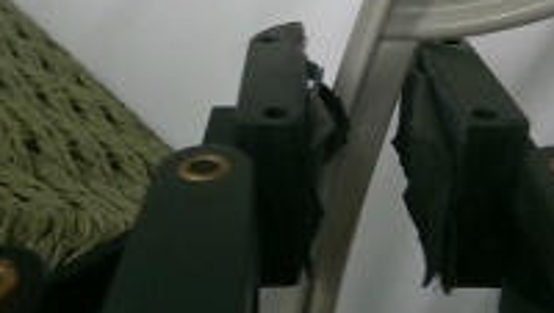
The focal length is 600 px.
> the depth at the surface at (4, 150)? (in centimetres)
Roughly 11.2 centimetres from the viewpoint.
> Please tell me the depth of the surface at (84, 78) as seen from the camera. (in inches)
About 8.1 inches.
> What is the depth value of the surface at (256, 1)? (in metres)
About 0.191 metres from the camera.
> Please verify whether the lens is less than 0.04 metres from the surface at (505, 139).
nope
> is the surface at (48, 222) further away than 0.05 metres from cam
yep
